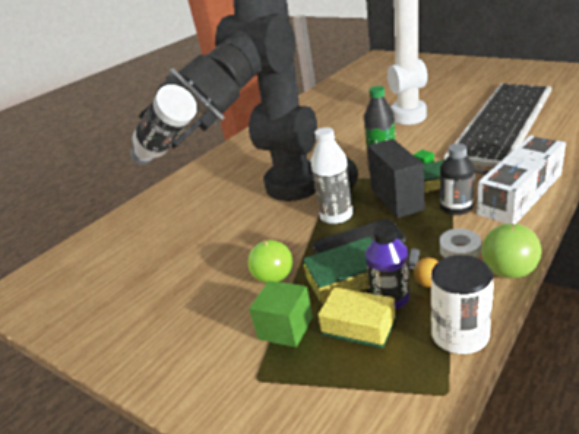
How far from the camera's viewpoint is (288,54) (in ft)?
2.909

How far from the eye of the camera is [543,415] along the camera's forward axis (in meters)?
1.400

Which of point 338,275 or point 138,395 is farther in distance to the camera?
point 338,275

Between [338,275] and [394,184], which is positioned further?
[394,184]

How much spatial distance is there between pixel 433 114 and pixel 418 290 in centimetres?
65.8

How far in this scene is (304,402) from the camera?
0.623 meters

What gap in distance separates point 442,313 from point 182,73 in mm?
495

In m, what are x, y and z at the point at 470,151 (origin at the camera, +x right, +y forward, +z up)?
(0.379, 1.051, 0.138)

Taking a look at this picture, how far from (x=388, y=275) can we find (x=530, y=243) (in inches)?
8.17

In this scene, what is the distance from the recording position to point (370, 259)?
0.694 m

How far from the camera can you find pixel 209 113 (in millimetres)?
783

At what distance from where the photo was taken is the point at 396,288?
0.704m

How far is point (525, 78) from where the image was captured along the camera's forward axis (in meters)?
1.375

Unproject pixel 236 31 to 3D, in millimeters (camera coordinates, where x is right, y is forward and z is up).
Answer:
(-82, 854, 296)

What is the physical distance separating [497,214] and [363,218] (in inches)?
9.28

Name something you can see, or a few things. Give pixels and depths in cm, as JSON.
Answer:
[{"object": "bottle", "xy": [331, 179], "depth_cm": 88.8}, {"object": "can", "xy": [461, 303], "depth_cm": 58.3}]

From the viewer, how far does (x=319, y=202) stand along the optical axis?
931 millimetres
